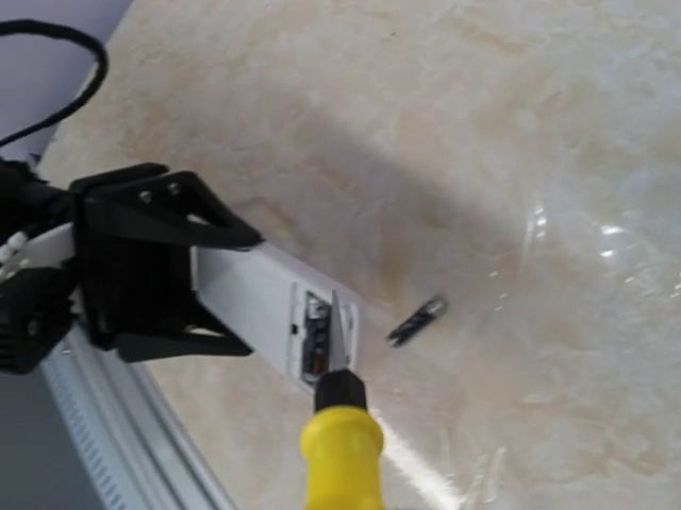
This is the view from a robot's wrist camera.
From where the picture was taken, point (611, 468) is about 24.8cm away.
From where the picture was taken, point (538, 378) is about 28.0cm away.
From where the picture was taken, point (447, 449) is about 29.9cm away.
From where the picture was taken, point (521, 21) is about 33.2cm away.
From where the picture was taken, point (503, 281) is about 30.4cm away.
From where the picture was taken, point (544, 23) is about 32.3cm away.
